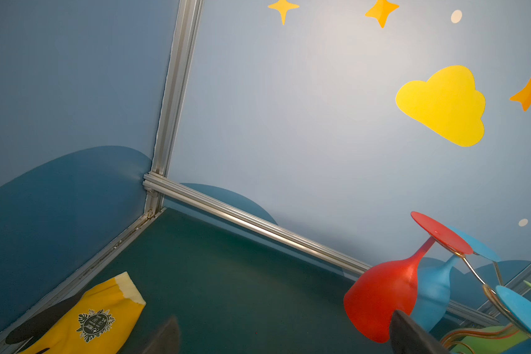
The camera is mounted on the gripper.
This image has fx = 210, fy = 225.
Query: Which way to the yellow glove seen at (85, 325) from the tool tip, left or right?
Result: left
Query: I need the approach-axis distance from the fingertips to the yellow glove seen at (85, 325). (Unit: mm)
Result: around 130 millimetres
